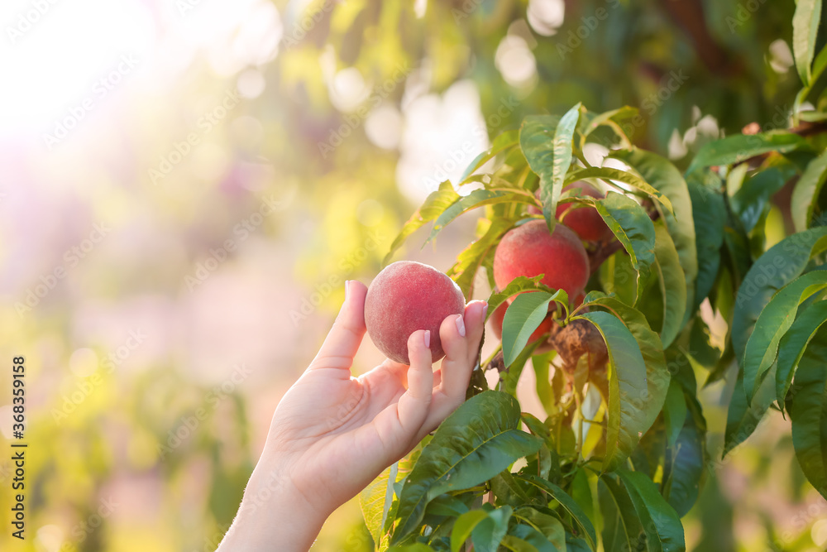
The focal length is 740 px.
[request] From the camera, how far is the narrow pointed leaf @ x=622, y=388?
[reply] About 432 millimeters.
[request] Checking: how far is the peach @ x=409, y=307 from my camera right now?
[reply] About 490 millimeters.
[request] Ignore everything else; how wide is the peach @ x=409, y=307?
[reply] About 66 millimeters.
